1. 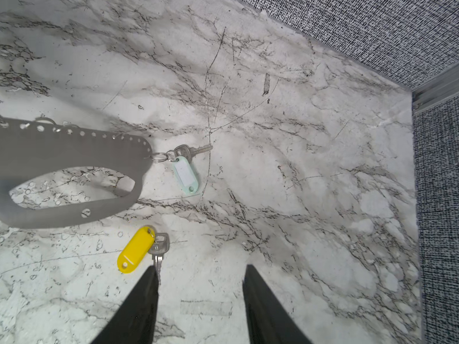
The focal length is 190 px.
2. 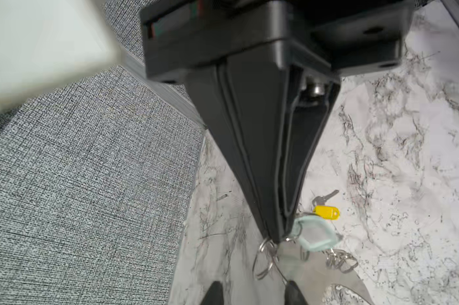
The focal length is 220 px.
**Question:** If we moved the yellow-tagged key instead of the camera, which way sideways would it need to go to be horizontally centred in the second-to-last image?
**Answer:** right

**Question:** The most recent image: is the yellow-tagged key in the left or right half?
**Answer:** right

